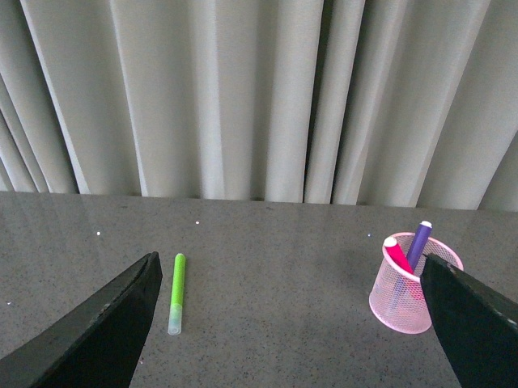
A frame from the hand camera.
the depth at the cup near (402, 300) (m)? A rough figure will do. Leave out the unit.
0.38
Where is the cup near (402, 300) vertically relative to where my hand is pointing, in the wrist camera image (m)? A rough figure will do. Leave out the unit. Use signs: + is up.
-0.23
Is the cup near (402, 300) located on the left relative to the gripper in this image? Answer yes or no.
no
